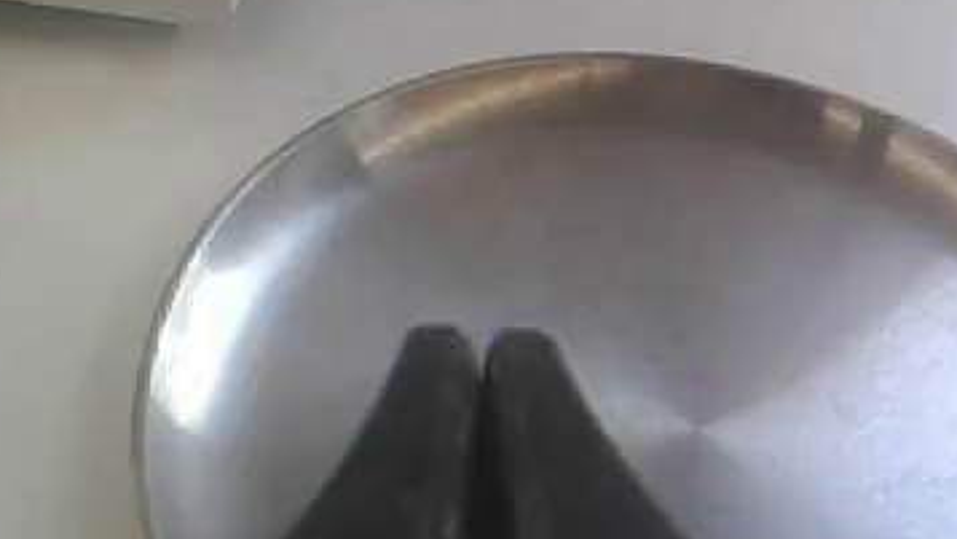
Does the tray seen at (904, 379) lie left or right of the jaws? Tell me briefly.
Pretty sure it's right.
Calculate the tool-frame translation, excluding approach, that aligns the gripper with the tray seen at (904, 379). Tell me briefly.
You'd move 11.1 centimeters right and 11.3 centimeters down.
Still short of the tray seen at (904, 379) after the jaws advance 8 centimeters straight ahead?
Yep.
